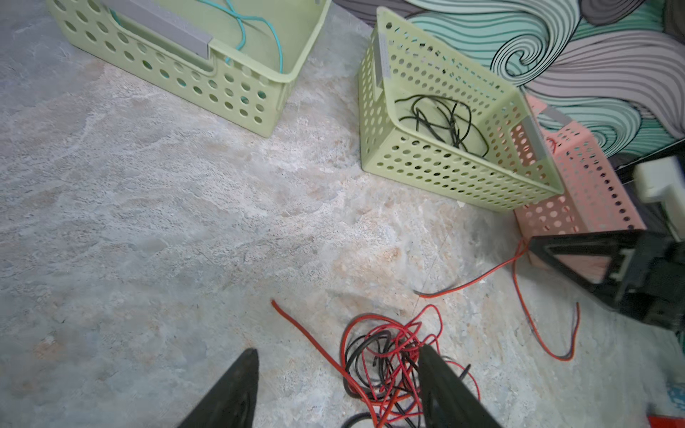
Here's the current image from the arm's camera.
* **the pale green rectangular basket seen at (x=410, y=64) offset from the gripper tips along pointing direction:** 38.7 cm
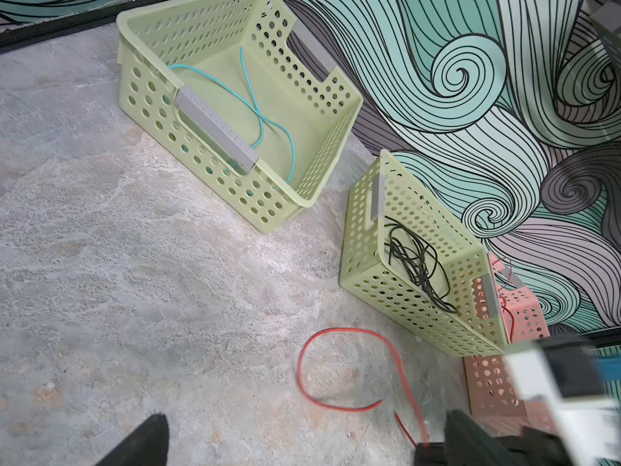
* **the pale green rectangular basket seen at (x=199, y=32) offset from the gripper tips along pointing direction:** 34.7 cm
